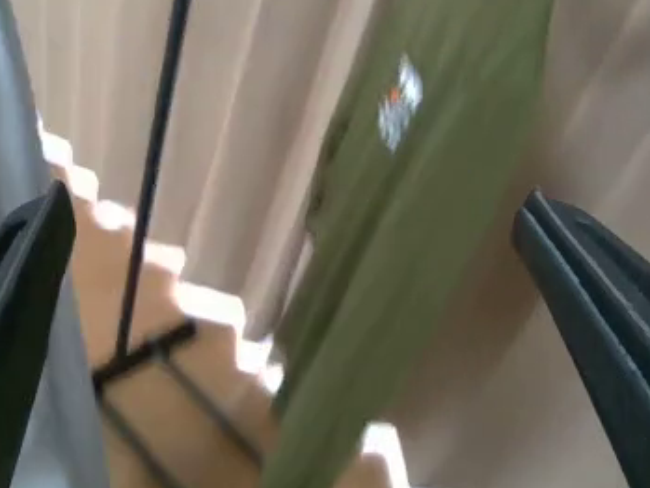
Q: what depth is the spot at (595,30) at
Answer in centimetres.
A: Roughly 65.0 centimetres
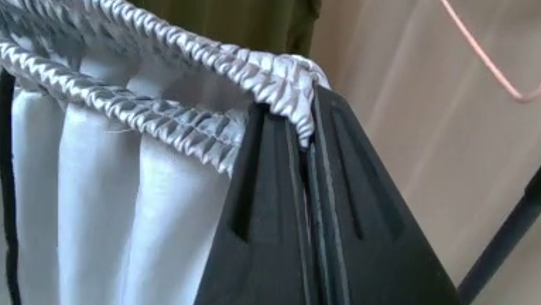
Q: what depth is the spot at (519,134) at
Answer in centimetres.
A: Roughly 66.0 centimetres
